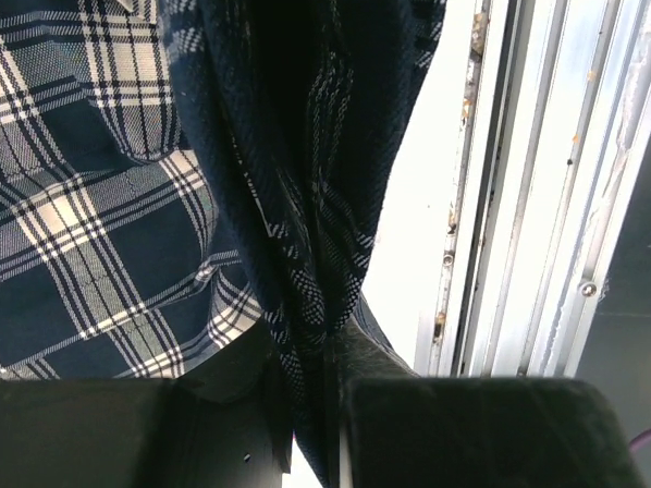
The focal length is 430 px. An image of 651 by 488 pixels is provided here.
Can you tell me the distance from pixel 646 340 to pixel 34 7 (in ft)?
1.466

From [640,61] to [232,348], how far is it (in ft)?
0.936

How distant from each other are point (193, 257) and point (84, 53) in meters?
0.114

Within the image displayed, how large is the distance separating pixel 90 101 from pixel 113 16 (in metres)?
0.040

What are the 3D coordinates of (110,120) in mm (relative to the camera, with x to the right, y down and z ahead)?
(-104, -60, 207)

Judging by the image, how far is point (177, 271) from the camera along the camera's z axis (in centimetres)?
25.0

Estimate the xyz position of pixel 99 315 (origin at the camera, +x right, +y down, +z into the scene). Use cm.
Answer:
(-13.4, 4.2, 25.1)

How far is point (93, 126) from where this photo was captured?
8.41 inches

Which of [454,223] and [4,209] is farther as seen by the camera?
[454,223]

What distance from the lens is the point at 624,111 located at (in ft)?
0.843

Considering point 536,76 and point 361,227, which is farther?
point 536,76

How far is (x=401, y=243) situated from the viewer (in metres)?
0.282

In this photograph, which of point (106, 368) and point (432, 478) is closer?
point (432, 478)

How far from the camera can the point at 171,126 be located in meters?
0.212

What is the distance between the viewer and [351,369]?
80 mm

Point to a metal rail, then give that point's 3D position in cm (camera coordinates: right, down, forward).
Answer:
(520, 204), at (12.9, -2.6, 27.9)

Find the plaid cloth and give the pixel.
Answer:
(304, 258)

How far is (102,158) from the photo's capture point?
0.730 feet

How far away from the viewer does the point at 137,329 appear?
0.262 metres
